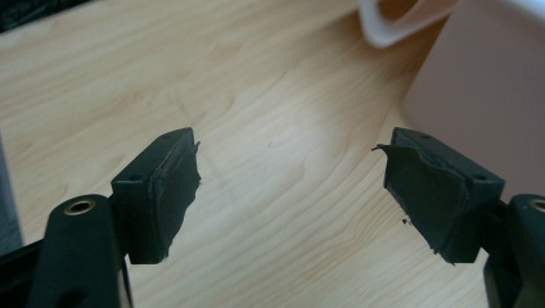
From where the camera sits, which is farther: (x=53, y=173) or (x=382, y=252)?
(x=53, y=173)

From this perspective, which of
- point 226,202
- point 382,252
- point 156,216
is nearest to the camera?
point 156,216

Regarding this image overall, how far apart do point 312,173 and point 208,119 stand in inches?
4.37

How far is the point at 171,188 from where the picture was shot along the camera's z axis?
8.4cm

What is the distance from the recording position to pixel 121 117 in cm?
27.0

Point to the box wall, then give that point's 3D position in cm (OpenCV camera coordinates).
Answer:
[480,96], at (14.1, -3.9, 18.8)

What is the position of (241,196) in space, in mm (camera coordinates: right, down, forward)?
(-26, 35, 229)

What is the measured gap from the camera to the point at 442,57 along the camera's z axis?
199 millimetres

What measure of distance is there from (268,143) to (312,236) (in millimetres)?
90

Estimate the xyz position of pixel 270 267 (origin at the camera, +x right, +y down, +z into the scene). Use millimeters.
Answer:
(-2, 83, 204)

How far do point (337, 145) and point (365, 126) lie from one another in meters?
0.035

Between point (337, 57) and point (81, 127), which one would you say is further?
point (337, 57)

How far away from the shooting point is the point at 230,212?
0.224m

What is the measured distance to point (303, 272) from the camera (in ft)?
0.661

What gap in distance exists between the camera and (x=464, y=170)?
75mm

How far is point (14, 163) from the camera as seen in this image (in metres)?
0.250

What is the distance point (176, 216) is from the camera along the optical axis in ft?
0.287

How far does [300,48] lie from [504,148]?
0.209 meters
